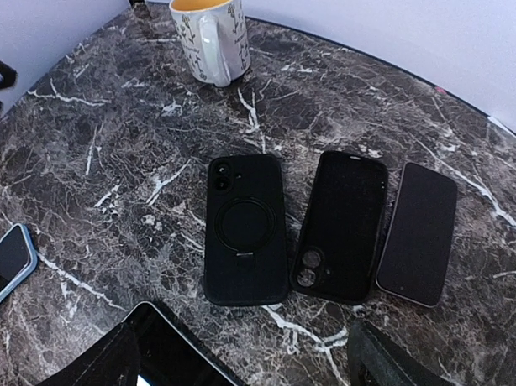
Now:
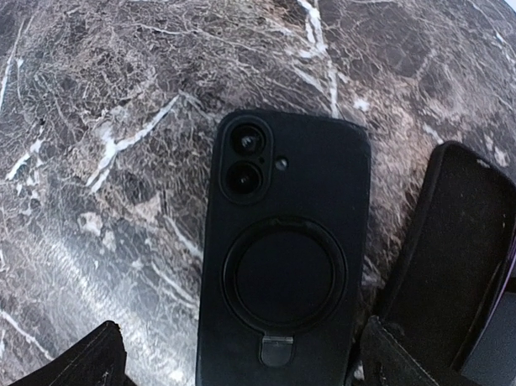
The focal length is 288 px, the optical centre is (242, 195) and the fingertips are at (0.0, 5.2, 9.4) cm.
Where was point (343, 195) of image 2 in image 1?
[267, 184]
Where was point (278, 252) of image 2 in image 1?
[240, 212]
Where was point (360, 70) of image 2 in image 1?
[277, 132]
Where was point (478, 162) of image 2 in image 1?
[351, 157]
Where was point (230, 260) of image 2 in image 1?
[218, 219]
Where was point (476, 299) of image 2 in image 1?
[371, 229]
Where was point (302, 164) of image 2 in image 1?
[247, 174]
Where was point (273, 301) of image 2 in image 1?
[240, 234]
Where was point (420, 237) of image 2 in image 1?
[317, 199]
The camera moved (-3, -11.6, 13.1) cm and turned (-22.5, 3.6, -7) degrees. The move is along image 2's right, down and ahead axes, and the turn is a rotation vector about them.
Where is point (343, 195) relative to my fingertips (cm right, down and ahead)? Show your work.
In image 1: (267, 184)
Lens distortion: small
With the camera's turn undone = (267, 184) rotated by (22.5, -3.6, 7) degrees = (259, 66)
Shift in y = 66 - 195 = -129 px
Pixels from centre = 66 - 195 = -129 px
Depth = (focal length * move down - pixels from centre * move ahead) / shift = (288 * (-11.6) - (-129) * 13.1) / (-129) = (-3340.8 - (-1689.9)) / (-129) = -1650.9 / (-129) = 12.8 cm
Right of the camera ~ 4.7 cm
Down from the camera ~ 0.0 cm
From the fingertips = (right, down, depth) - fingertips = (4.7, 0.0, 12.8) - (0.0, 5.2, 9.4) = (4.7, -5.2, 3.4) cm
Would closing now pinch that exact spot? no
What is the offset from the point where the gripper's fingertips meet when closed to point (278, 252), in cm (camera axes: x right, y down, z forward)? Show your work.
In image 1: (240, 212)
Lens distortion: small
With the camera's turn undone = (240, 212) rotated by (22.5, -3.6, 7) degrees = (226, 94)
Shift in y = 94 - 252 = -158 px
Pixels from centre = 94 - 195 = -101 px
Depth = (focal length * move down - pixels from centre * move ahead) / shift = (288 * (-11.6) - (-101) * 13.1) / (-158) = (-3340.8 - (-1323.1)) / (-158) = -2017.7 / (-158) = 12.8 cm
Right of the camera = (x - centre x) * depth / focal length = (278 - 242) * 12.8 / 288 = 1.6 cm
Down from the camera = (y - centre y) * depth / focal length = (252 - 195) * 12.8 / 288 = 2.5 cm
From the fingertips = (right, down, depth) - fingertips = (1.6, 2.5, 12.8) - (0.0, 5.2, 9.4) = (1.6, -2.7, 3.4) cm
Would closing now pinch that exact spot? no
